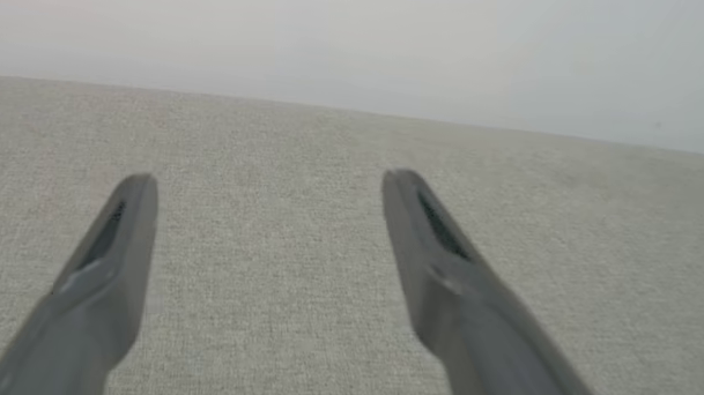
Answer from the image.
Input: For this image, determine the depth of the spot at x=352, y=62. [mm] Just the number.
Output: 642
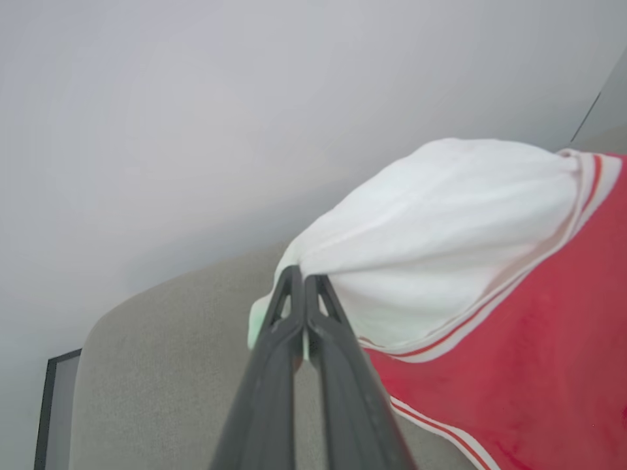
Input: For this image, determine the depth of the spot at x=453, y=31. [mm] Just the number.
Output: 407
